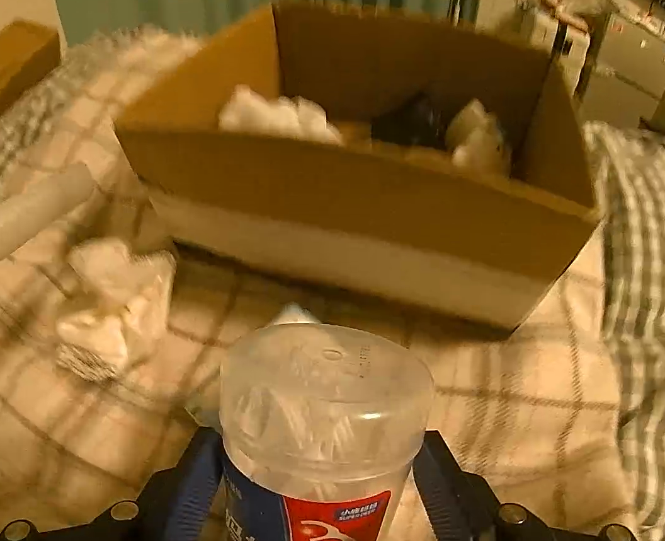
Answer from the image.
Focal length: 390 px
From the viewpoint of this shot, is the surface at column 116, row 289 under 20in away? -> Yes
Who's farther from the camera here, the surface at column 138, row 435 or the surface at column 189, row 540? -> The surface at column 138, row 435
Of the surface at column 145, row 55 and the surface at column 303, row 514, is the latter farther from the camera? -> No
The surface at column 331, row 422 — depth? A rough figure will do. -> 3in
